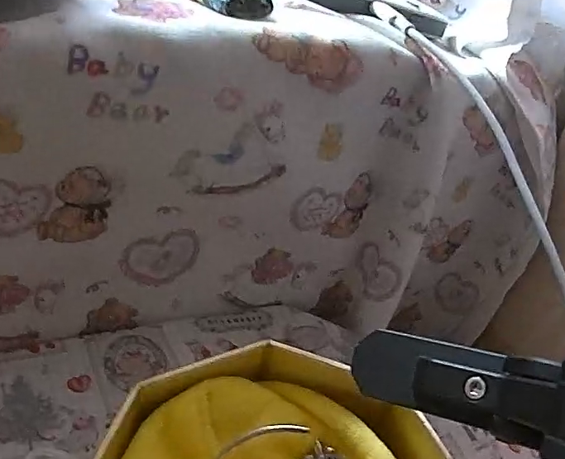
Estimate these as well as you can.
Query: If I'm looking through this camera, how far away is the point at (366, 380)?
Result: About 5.2 inches.
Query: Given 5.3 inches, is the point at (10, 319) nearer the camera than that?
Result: No.
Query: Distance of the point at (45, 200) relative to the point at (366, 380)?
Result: About 5.0 inches.
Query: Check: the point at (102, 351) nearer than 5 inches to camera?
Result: No.
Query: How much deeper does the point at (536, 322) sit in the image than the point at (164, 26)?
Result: About 5.1 inches.
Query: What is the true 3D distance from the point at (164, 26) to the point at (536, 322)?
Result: About 10.5 inches.
